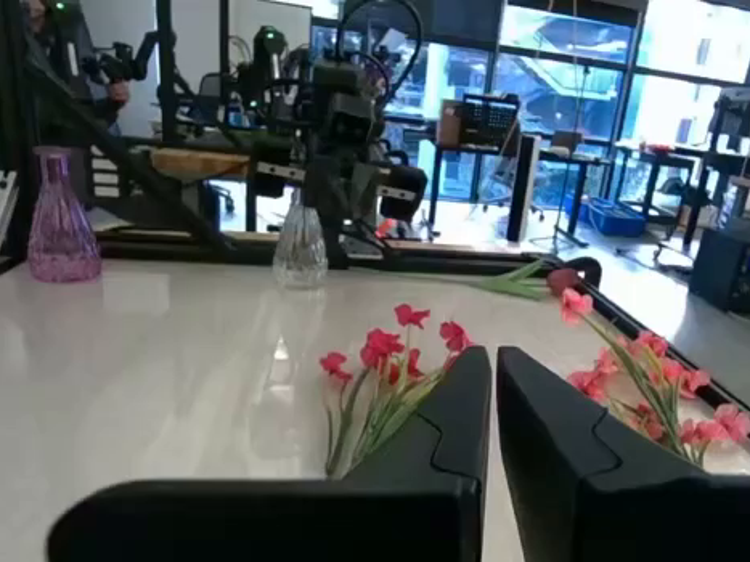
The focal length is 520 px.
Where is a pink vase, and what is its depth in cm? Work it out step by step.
Pixel: (63, 217)
Edge pixels: (65, 148), (65, 281)
Span in pixels = 281 - 148 = 133 px
Real span ≈ 14.7 cm
Depth = focal length * real span / span in pixels = 520 * 14.7 / 133 = 57.5 cm
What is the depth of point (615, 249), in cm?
451.2
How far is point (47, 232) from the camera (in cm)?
56.9
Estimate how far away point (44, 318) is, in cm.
49.5
